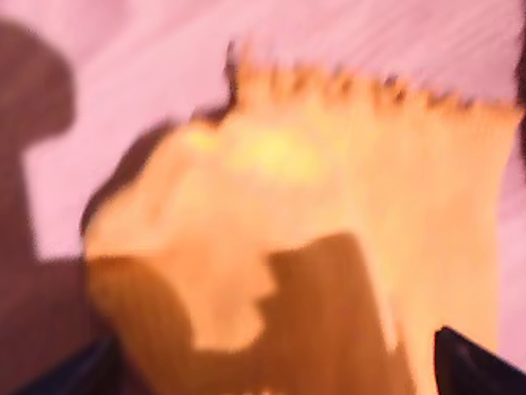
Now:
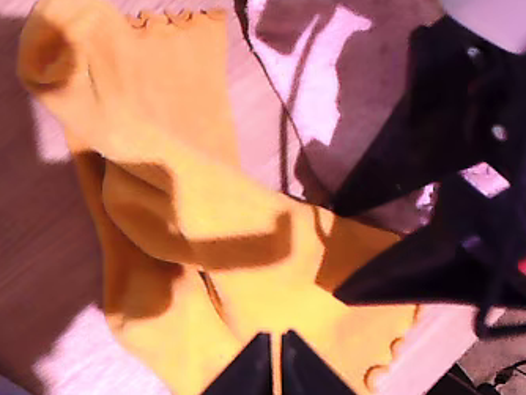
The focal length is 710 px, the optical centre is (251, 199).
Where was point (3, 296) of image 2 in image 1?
out of view
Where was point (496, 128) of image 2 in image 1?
out of view
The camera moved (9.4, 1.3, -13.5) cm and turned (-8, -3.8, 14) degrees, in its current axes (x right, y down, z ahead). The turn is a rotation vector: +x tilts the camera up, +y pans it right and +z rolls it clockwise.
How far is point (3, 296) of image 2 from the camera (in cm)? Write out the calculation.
Same point in image 1: out of view, so can't triangulate
Estimated depth ≈ 30.3 cm
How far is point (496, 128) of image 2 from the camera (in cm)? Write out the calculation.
Same point in image 1: out of view, so can't triangulate
Estimated depth ≈ 24.7 cm
